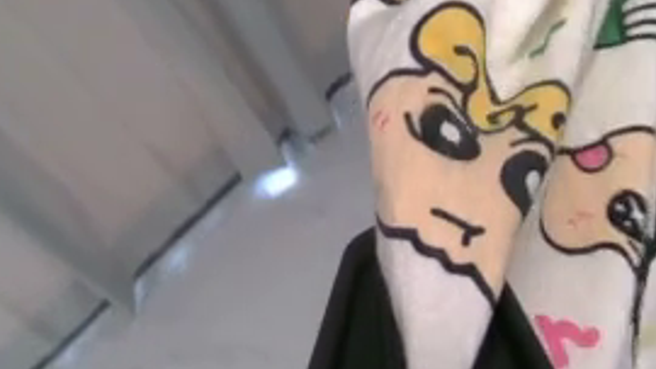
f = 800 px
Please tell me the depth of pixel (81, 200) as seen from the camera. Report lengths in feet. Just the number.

5.1

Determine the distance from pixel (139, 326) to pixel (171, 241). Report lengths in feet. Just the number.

0.6

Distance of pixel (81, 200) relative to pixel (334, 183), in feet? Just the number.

1.6

